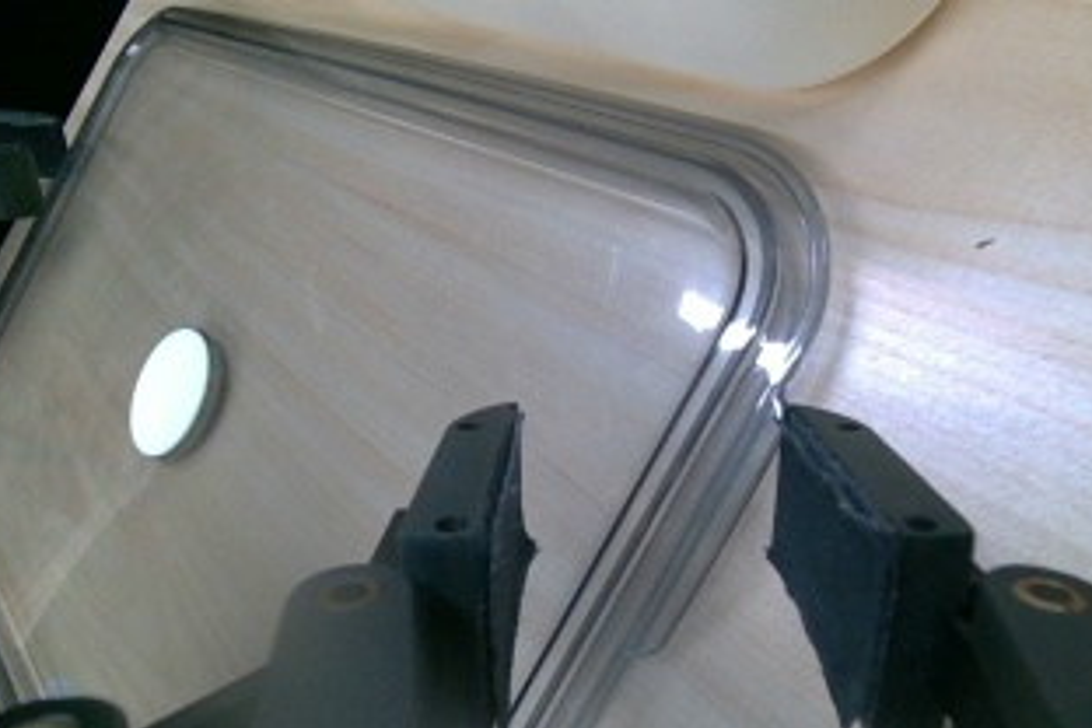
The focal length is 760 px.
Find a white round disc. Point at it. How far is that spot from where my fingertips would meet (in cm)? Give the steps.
Where the fingertips would meet: pixel (643, 461), depth: about 11.2 cm
White round disc: pixel (173, 379), depth: about 20.2 cm
Forward = object depth - fingertip depth = 20.2 - 11.2 = 9.0 cm
Right of the fingertips: about -11.8 cm
Down from the fingertips: about -1.6 cm
Straight-line distance = sqrt(forward^2 + right^2 + down^2) = sqrt(9.0^2 + (-11.8)^2 + (-1.6)^2) = 14.9 cm
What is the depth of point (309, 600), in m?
0.068
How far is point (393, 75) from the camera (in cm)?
18.8
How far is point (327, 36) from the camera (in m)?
0.209
